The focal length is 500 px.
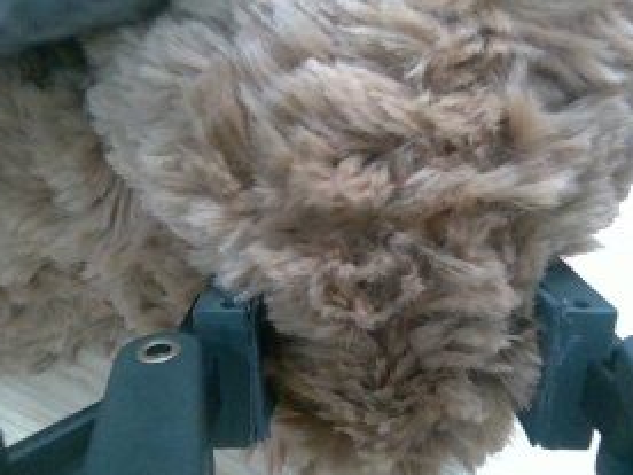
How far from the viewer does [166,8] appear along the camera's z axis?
0.087 m

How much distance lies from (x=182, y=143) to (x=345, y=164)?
0.090 feet

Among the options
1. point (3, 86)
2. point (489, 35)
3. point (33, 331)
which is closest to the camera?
point (489, 35)

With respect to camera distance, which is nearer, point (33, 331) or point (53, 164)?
point (53, 164)

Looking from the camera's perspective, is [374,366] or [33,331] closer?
[374,366]

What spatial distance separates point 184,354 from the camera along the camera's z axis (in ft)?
0.248

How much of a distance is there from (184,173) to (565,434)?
77 mm

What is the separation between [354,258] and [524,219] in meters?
0.028

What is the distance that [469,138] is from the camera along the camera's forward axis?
0.247 ft

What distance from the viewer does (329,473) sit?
92 millimetres

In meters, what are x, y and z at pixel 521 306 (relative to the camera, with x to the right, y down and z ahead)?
(0.034, 0.011, 0.082)

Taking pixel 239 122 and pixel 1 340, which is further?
pixel 1 340

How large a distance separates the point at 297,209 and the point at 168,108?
2.8cm

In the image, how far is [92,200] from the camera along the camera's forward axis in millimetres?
100

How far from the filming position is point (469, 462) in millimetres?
88

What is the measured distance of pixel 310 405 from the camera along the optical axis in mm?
88

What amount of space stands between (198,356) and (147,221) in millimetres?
34

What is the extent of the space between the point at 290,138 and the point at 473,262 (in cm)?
3.5

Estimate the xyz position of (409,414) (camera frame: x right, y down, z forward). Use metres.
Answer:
(0.016, 0.030, 0.084)

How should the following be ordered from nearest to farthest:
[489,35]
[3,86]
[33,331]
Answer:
[489,35]
[3,86]
[33,331]

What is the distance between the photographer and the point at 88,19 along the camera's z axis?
8.9 centimetres

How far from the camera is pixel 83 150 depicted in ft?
0.318

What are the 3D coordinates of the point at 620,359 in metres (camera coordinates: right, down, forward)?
(0.046, 0.018, 0.073)
